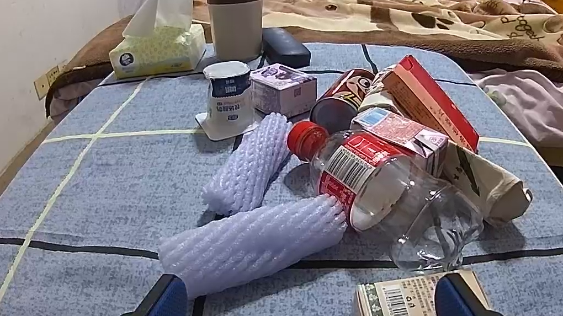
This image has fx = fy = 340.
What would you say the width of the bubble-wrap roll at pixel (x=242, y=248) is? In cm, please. 3.9
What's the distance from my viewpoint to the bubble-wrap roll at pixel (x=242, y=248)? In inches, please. 7.2
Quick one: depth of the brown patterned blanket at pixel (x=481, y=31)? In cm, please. 90.8
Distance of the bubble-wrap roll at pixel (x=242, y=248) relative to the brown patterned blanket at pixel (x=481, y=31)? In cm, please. 106.0
